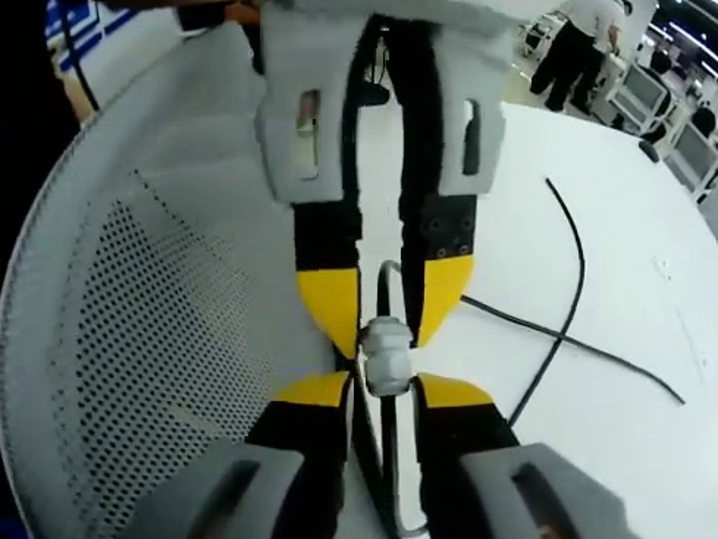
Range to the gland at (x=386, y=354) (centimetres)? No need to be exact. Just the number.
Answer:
11
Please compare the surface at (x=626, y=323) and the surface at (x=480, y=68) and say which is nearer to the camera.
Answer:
surface at (x=480, y=68)
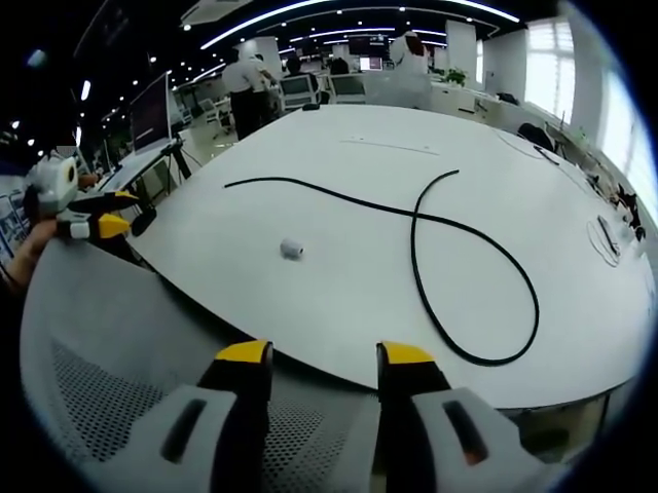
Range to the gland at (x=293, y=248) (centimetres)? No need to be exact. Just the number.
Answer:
31
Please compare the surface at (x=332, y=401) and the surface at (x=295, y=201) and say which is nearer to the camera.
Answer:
surface at (x=332, y=401)
